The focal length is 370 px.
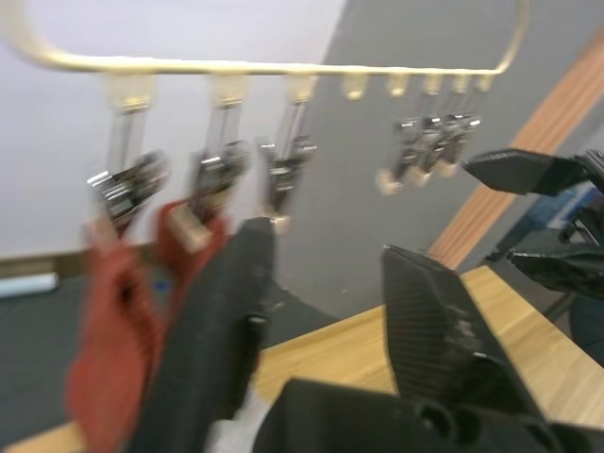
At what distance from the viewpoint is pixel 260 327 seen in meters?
0.071

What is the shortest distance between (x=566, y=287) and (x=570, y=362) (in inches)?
11.60

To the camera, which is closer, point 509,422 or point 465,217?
point 509,422

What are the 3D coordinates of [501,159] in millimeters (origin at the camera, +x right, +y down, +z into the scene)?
(125, -41, 231)

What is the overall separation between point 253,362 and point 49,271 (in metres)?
1.046

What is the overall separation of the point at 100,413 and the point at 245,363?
0.466 feet

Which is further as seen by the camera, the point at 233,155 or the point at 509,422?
the point at 233,155

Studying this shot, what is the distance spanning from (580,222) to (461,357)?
0.184 m

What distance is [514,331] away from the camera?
43.8 cm

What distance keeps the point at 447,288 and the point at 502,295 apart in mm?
480

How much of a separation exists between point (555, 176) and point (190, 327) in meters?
0.245

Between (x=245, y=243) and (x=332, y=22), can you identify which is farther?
(x=332, y=22)

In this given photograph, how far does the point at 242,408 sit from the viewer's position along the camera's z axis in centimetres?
7.0

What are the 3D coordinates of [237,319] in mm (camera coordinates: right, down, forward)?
(-12, 17, 69)

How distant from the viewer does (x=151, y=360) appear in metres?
0.149

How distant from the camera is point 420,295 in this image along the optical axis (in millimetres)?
81

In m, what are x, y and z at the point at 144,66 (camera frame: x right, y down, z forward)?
(-0.055, -0.056, 0.130)

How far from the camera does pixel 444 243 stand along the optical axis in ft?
1.931

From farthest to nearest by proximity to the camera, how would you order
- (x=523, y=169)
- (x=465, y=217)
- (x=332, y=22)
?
(x=332, y=22) > (x=465, y=217) > (x=523, y=169)

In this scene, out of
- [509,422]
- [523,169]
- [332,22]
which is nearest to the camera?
[509,422]

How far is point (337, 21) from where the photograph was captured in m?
0.970

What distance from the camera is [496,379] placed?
63mm

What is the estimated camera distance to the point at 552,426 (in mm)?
49
